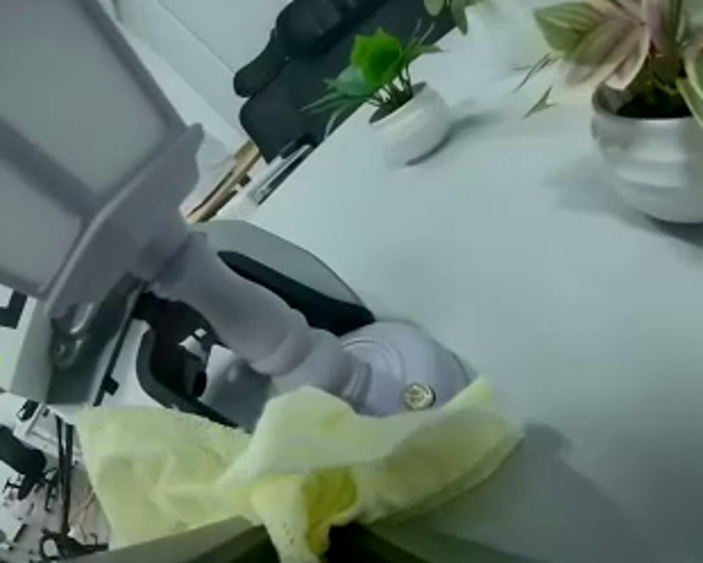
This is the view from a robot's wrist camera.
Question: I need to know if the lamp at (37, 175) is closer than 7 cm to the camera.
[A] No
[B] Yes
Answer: B

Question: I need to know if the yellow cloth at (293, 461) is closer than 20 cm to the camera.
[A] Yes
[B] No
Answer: A

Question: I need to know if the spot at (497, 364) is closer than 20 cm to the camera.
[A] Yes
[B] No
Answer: A

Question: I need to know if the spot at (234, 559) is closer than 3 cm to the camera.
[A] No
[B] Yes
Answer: A

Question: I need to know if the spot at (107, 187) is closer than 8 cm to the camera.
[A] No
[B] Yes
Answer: B

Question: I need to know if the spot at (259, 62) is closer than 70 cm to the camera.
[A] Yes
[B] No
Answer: B

